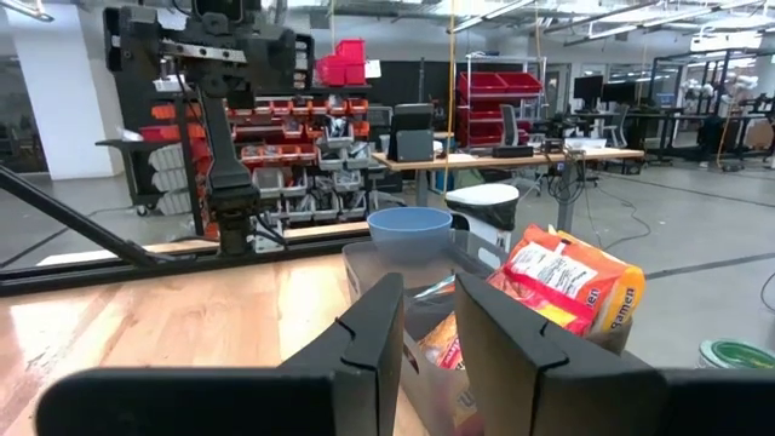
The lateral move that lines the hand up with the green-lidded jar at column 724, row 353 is 19.5 cm right.
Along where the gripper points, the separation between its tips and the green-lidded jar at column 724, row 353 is 9.9 cm.
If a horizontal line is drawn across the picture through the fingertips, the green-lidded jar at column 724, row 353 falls below it.
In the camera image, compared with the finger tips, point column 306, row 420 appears lower.
